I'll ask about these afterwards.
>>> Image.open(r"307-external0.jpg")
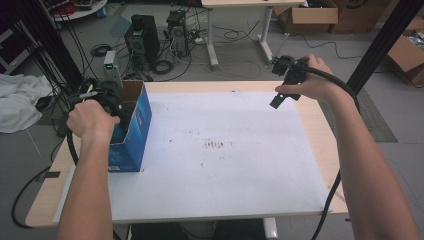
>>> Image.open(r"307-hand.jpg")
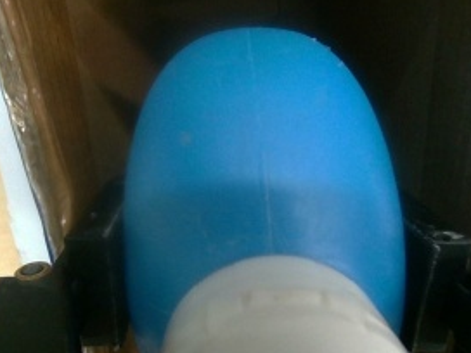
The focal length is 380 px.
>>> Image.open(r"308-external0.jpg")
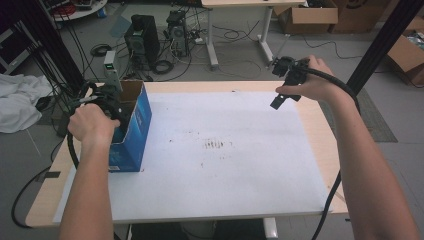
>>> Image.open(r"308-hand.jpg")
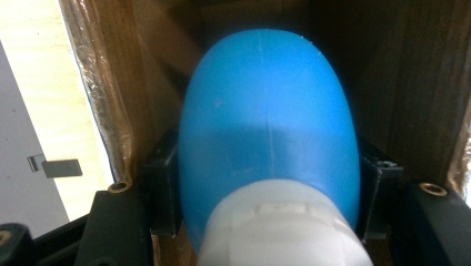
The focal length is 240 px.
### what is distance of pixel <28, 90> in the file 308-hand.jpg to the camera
around 9.9 inches

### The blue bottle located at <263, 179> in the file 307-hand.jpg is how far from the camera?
around 2.8 inches

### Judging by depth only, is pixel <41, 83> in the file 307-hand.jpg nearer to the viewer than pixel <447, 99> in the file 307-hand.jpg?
yes

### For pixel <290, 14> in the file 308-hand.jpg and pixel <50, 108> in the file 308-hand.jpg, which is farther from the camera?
pixel <50, 108> in the file 308-hand.jpg

